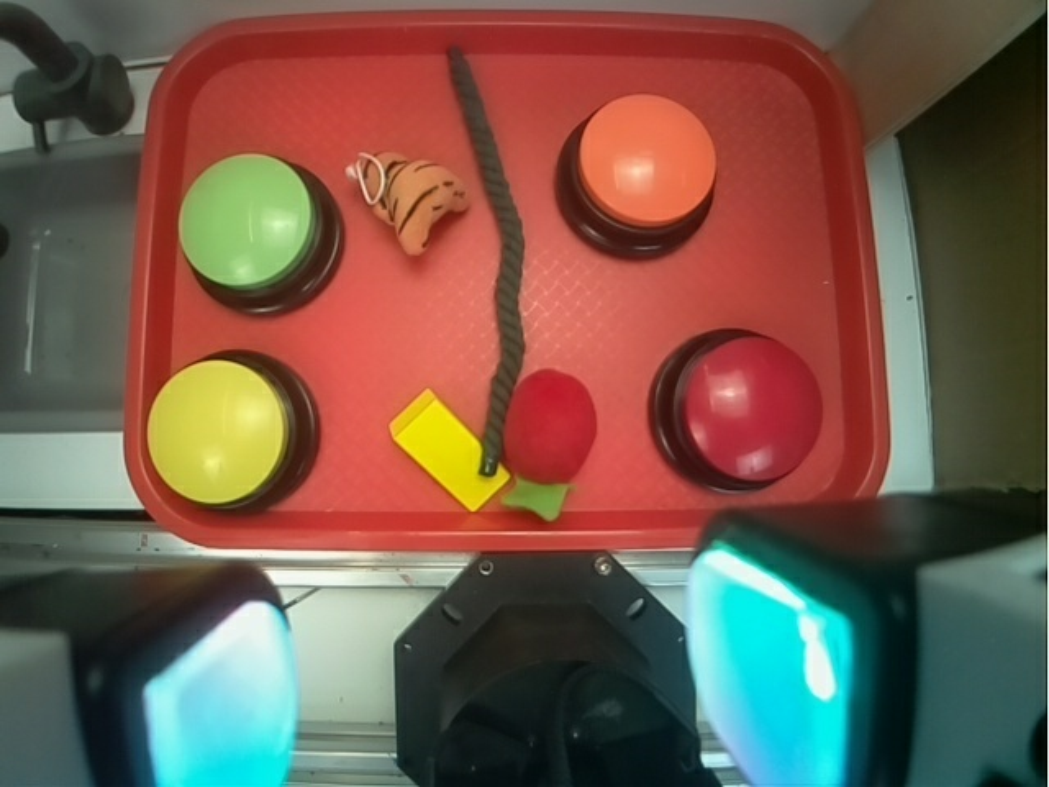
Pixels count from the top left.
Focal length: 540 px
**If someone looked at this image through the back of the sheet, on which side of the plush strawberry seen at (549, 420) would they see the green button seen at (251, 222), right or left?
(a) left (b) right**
b

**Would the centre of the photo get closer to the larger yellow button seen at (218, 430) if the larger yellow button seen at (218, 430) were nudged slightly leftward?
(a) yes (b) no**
b

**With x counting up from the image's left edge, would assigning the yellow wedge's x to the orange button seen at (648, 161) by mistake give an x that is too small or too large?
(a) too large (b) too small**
b

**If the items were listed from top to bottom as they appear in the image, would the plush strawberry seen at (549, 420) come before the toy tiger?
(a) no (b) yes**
a

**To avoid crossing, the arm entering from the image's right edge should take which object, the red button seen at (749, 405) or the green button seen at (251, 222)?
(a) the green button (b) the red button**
b

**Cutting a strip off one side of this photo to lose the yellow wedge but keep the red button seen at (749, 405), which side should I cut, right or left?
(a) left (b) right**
a

